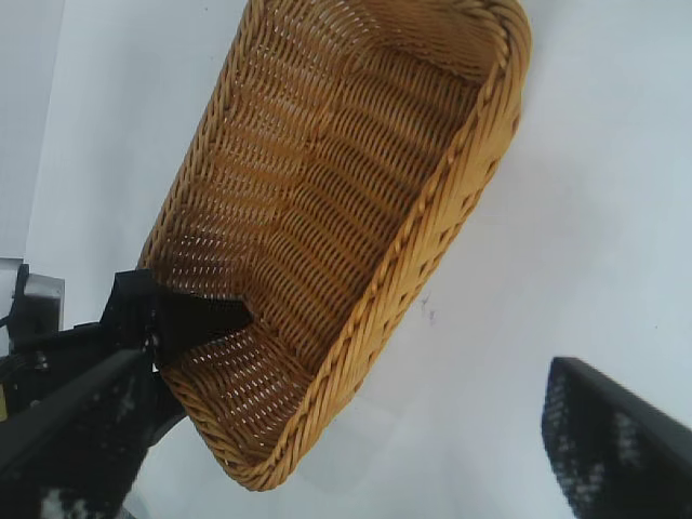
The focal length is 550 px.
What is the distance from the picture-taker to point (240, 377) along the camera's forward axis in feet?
1.19

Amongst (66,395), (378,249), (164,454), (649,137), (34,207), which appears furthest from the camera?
(34,207)

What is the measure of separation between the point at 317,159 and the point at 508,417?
212 millimetres

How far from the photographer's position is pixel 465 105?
0.33 metres

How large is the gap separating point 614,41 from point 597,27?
0.01m

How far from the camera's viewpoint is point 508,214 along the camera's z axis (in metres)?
0.31

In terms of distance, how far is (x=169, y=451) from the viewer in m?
0.46

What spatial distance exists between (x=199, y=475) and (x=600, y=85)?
0.39m

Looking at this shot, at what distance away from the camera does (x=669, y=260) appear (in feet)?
0.87

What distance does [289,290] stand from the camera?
0.40 metres

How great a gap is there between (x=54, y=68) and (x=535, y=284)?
2.014 feet

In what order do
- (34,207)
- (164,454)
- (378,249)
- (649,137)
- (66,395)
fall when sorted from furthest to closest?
1. (34,207)
2. (164,454)
3. (378,249)
4. (649,137)
5. (66,395)

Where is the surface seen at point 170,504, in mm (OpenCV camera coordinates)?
(-143, 206, 448)

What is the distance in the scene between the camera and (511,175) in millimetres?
315

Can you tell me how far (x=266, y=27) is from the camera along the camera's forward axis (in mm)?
347

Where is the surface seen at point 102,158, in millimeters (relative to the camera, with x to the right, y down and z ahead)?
(-252, -91, 570)

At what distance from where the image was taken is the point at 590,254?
0.28 meters

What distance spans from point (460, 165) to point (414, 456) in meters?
0.18

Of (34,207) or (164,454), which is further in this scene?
(34,207)

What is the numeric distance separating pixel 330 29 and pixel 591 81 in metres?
0.16

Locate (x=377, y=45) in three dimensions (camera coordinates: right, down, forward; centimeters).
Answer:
(1.9, -13.4, 37.1)

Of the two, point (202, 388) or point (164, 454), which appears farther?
point (164, 454)
